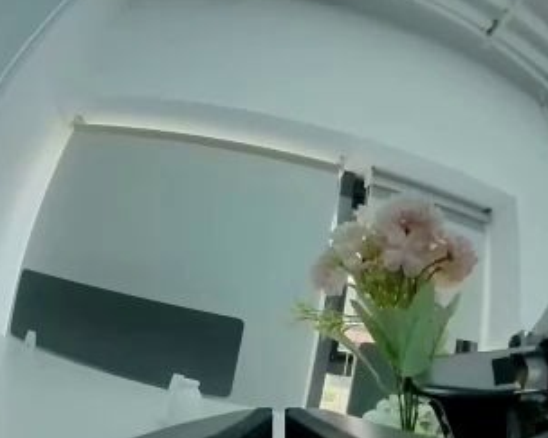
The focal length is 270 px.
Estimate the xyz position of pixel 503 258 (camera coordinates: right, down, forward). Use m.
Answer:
(1.076, 0.137, 1.045)

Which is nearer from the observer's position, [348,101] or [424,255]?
[424,255]

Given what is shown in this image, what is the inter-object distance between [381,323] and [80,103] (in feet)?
4.603

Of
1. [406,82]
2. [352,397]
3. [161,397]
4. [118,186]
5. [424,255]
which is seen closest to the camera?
[424,255]

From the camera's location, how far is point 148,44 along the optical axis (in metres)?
1.158

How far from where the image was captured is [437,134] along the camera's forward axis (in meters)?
1.113

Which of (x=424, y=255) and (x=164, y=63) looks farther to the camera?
(x=164, y=63)

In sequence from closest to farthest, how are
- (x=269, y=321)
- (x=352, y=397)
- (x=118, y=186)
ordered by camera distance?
(x=352, y=397) < (x=269, y=321) < (x=118, y=186)

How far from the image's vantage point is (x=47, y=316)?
674 mm

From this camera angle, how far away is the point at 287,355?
848 mm

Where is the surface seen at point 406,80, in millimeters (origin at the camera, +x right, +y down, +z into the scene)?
(626, -693, 1224)

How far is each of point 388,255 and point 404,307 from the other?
4.4cm

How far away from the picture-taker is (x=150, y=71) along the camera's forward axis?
42.72 inches

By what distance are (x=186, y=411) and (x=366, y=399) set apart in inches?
20.98

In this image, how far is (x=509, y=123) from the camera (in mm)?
1260

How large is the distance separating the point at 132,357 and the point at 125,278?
12.69 inches

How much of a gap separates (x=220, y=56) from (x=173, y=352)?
1.183 m

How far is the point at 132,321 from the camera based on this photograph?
0.697 m

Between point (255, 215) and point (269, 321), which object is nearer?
point (269, 321)

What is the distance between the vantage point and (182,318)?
0.713 metres

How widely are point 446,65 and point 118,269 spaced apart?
6.250 ft

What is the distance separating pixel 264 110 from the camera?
104.0 centimetres

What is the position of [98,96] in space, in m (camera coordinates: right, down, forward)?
(-0.717, -0.537, 1.016)
